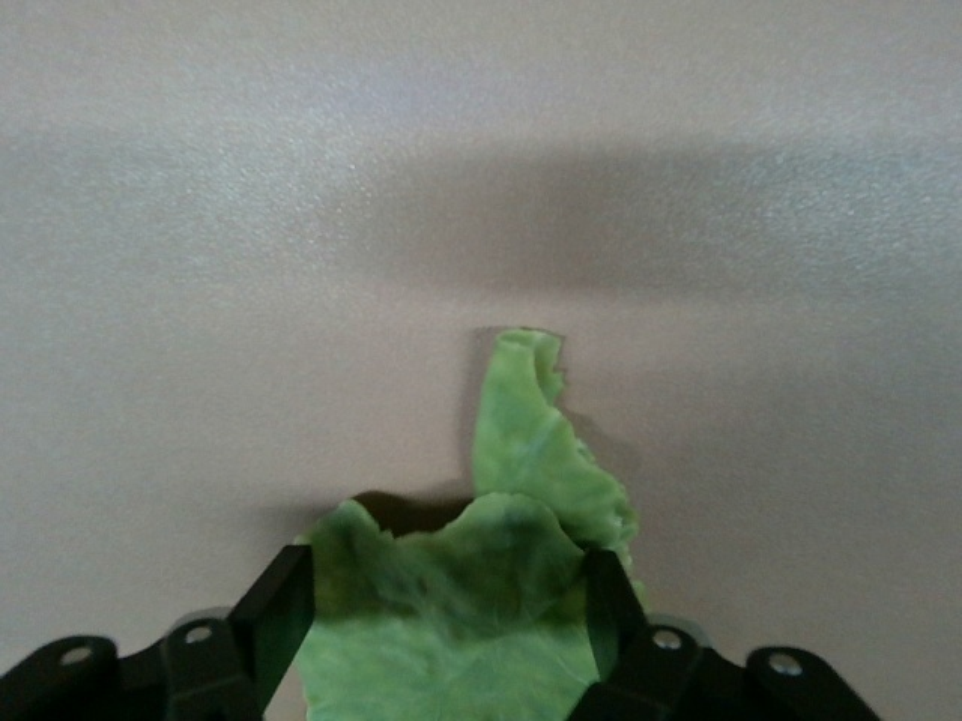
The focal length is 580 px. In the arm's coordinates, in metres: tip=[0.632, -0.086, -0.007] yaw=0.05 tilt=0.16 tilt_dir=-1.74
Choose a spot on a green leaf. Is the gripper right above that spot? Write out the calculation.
Green leaf: pixel (525, 436)
Spot straight below the gripper: (449, 587)
Error right in the picture ~ 0.022 m
Error up in the picture ~ 0.051 m
Picture right, in the arm's axes = (cos(yaw), sin(yaw)) = (cos(0.05), sin(0.05)) = (0.999, 0.050)
Picture up, in the arm's axes = (-sin(yaw), cos(yaw)) = (-0.050, 0.999)
Move = error right * picture right + error up * picture up = 0.022 * (0.999, 0.050) + 0.051 * (-0.050, 0.999) = (0.019, 0.052) m
Goal = tip + move = (0.632, -0.086) + (0.019, 0.052) = (0.651, -0.034) m
Length of the move = sqrt(0.019**2 + 0.052**2) = 0.055 m
Lined up (within 0.02 m)? 0.055 >= 0.02, so no
